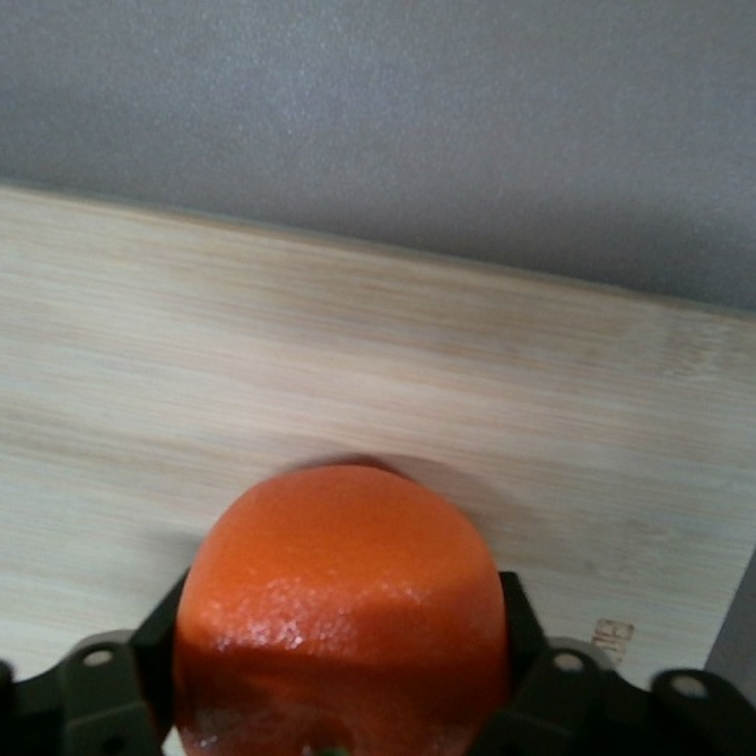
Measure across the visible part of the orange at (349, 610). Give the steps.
True size ≈ 6.5 cm
Edge pixels: (178, 610), (503, 610)
Size in pixels = 503 − 178 = 325 px
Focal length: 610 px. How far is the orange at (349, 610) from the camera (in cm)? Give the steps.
Distance from the camera = focal length × true size / size in pixels = 610 × 6.5 / 325 = 12.2 cm
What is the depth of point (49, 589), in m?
0.176
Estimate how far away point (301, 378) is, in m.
0.148
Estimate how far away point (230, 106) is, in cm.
14.1
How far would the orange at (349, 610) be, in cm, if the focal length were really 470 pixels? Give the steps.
Distance from the camera = focal length × true size / size in pixels = 470 × 6.5 / 325 = 9.4 cm
